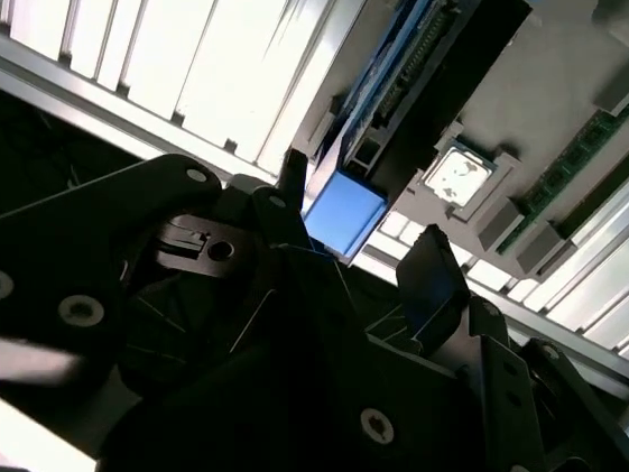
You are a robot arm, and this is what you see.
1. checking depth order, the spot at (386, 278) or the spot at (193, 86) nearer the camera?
spot at (193, 86)
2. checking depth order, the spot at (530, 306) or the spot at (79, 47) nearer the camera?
spot at (79, 47)
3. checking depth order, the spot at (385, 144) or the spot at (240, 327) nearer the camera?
spot at (240, 327)
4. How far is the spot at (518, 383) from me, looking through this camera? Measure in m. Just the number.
0.089
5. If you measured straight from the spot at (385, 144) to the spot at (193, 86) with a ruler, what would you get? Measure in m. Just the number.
0.194
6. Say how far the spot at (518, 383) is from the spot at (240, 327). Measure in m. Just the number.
0.059
